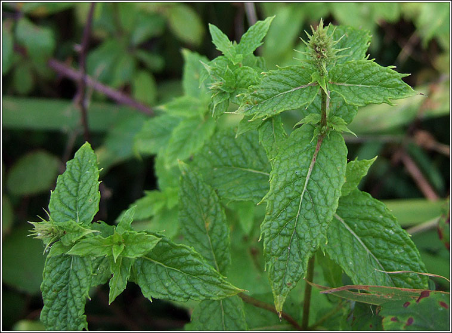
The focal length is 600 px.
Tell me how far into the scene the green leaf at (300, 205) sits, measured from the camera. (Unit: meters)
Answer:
0.215 m
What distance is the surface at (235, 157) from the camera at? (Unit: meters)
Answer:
0.251 m
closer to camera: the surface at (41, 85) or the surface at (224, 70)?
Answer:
The surface at (224, 70)
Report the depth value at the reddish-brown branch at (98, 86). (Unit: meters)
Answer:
0.361 m
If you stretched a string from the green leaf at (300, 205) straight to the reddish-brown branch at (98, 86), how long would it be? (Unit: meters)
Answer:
0.189 m
